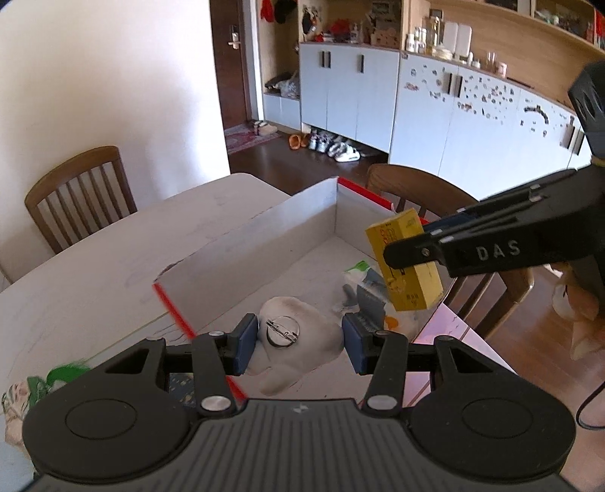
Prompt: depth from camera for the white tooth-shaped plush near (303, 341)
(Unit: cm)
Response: 13.6 cm.

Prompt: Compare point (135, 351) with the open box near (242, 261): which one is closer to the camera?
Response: Point (135, 351).

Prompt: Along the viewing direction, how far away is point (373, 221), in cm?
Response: 37.4 cm.

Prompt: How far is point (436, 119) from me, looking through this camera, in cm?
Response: 151.6 cm.

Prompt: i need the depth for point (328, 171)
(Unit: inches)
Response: 85.7 in.

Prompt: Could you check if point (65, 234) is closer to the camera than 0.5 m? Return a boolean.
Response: False

